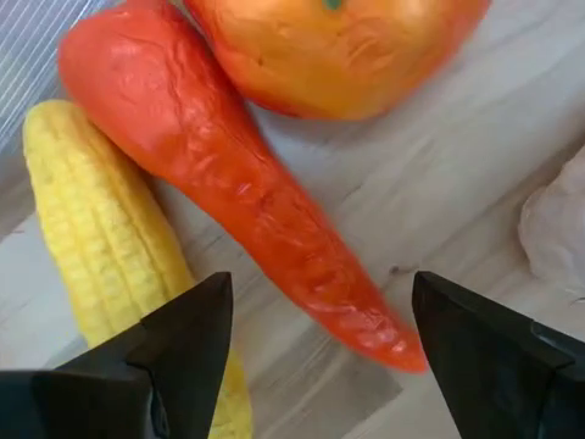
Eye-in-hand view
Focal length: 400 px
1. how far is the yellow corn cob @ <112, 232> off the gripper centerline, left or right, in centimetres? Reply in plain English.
5.9 cm left to line up with the yellow corn cob @ <112, 232>.
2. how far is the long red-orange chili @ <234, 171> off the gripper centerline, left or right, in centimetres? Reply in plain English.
2.4 cm left to line up with the long red-orange chili @ <234, 171>.
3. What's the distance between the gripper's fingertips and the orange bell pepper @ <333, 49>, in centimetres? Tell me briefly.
approx 6.2 cm
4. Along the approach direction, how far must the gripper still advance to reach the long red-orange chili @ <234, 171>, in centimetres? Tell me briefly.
Close to 1.0 cm.
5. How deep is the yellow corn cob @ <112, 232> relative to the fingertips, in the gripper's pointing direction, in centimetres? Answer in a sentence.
I'd say 0.6 cm.
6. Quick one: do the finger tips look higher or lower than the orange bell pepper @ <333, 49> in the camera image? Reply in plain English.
In the camera image, the finger tips appear lower than the orange bell pepper @ <333, 49>.
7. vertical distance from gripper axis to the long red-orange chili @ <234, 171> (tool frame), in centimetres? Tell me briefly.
Just 3.2 cm up.
